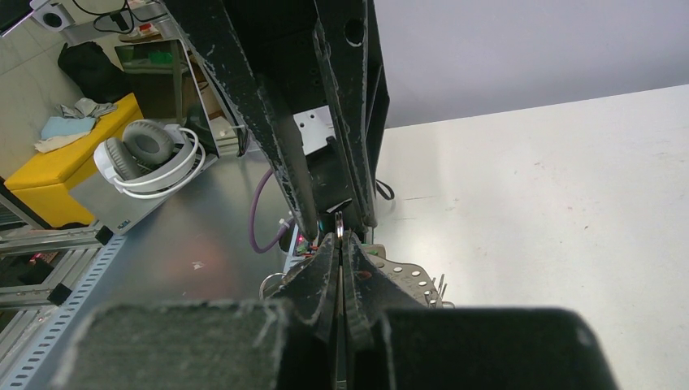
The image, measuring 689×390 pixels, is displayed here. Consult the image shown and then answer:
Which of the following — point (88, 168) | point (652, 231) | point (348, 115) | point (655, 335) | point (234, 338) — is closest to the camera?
point (234, 338)

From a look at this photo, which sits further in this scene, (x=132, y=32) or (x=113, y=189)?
(x=113, y=189)

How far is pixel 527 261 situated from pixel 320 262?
1.291ft

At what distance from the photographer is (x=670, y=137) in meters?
0.51

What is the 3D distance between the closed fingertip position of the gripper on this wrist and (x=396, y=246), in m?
0.35

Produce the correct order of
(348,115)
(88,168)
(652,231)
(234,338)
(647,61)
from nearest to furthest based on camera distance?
(234,338)
(348,115)
(652,231)
(647,61)
(88,168)

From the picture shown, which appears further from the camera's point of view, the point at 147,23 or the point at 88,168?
the point at 88,168

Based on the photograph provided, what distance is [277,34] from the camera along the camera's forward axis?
13.8cm

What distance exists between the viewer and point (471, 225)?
47.9 cm

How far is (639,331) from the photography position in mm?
339

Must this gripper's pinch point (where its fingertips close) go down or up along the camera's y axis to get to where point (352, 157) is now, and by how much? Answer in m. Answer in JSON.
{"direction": "up", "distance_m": 0.035}

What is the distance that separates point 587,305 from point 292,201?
1.213 feet

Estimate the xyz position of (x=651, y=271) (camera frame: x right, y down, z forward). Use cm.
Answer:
(33.3, 8.0, 37.7)

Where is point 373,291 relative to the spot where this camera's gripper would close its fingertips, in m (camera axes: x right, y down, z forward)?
(0.008, 0.005, -0.065)

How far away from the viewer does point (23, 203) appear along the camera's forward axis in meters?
2.00

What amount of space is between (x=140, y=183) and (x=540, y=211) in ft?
2.19

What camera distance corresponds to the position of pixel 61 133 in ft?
7.10

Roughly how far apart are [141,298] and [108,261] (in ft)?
0.46

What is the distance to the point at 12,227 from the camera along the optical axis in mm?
2175

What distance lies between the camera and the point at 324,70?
0.14 metres

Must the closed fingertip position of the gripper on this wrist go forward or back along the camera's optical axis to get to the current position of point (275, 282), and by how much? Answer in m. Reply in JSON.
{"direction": "forward", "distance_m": 0.335}

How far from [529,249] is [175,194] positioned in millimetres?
640

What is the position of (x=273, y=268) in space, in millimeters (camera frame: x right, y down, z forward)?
(-104, 103, 510)

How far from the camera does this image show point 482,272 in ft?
1.39

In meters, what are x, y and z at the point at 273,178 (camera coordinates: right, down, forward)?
(-0.137, -0.037, 0.672)

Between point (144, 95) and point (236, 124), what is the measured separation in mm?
276

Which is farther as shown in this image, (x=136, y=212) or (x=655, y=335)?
(x=136, y=212)
